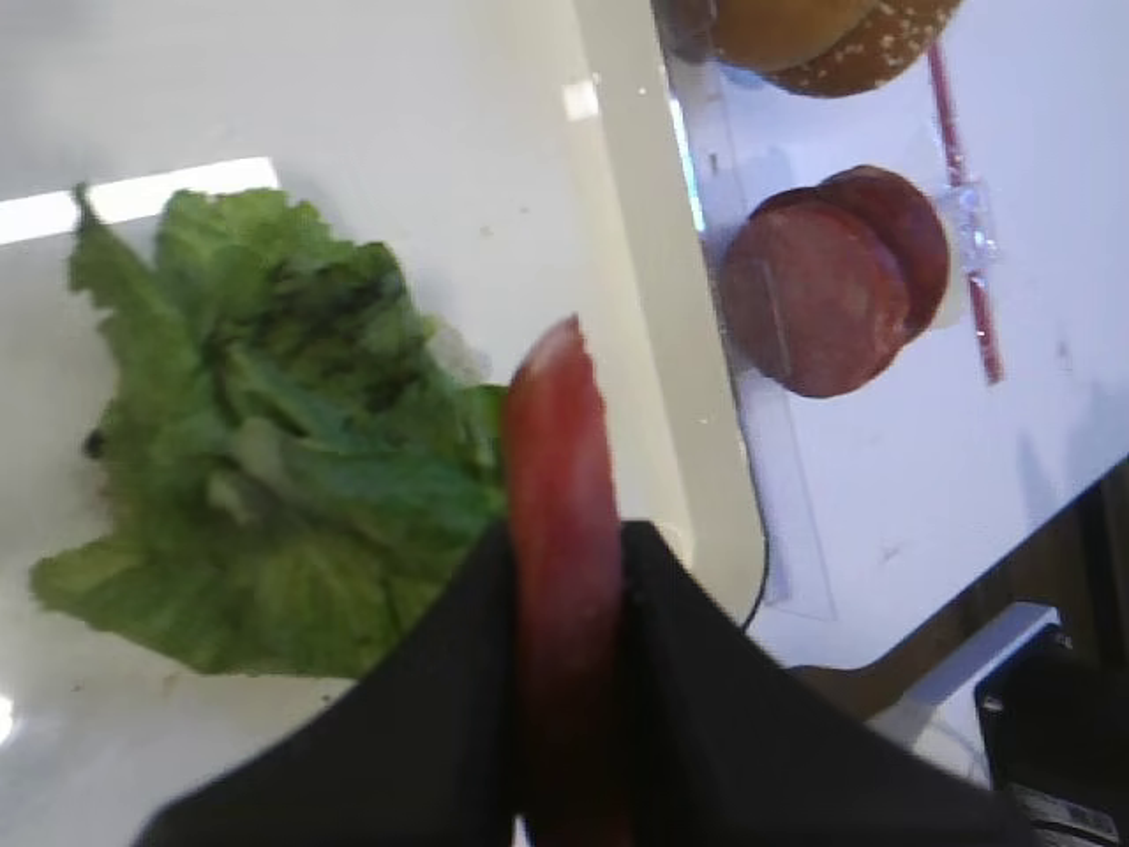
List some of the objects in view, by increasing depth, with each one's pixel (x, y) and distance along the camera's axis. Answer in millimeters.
- salami slice: [563, 512]; 97 mm
- green lettuce leaf: [295, 477]; 160 mm
- white cutting board: [459, 136]; 247 mm
- sesame burger bun: [891, 36]; 261 mm
- salami slice: [891, 205]; 263 mm
- salami slice: [810, 292]; 265 mm
- clear plastic tray: [745, 140]; 318 mm

